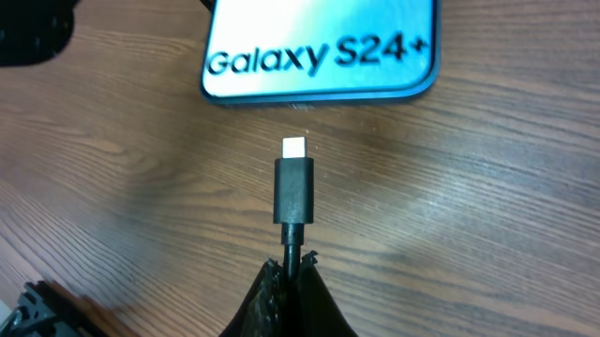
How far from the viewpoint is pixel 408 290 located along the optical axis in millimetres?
237

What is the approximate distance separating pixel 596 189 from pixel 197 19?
0.44 m

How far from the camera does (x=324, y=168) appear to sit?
0.28 meters

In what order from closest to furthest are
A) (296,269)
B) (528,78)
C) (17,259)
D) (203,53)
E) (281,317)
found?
1. (281,317)
2. (296,269)
3. (528,78)
4. (203,53)
5. (17,259)

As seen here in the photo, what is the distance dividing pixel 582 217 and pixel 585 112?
76mm

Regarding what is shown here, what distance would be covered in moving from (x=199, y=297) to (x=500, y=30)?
0.37 m

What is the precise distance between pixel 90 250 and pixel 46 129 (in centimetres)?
23.7

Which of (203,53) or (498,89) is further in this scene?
(203,53)

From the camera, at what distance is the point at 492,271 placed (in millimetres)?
219

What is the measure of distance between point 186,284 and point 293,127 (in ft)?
0.65

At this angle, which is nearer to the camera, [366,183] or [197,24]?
[366,183]

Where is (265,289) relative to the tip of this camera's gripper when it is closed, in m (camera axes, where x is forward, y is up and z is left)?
(-0.023, 0.006, 0.007)

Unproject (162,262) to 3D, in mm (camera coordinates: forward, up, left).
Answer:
(338, -106, 150)

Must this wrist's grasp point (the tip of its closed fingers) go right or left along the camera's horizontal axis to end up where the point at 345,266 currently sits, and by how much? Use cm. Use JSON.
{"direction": "right", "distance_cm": 4.1}

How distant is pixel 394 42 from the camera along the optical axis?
277 mm

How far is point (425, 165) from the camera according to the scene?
0.25 meters

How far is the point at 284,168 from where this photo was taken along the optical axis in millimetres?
94

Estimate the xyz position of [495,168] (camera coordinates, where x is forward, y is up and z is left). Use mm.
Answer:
(232, -1, -152)

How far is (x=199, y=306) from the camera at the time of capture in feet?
1.01

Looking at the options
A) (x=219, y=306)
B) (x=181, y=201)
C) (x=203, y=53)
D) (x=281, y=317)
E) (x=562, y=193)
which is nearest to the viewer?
(x=281, y=317)

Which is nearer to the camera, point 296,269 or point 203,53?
point 296,269

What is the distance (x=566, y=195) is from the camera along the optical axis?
8.35 inches

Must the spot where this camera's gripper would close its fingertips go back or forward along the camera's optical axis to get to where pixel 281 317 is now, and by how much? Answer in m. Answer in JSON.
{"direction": "back", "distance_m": 0.032}

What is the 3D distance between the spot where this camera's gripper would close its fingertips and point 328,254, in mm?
180

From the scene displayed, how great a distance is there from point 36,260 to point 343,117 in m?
0.48

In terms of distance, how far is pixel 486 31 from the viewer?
0.26m

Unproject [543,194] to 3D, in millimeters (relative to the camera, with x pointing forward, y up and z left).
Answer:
(217, -19, -177)
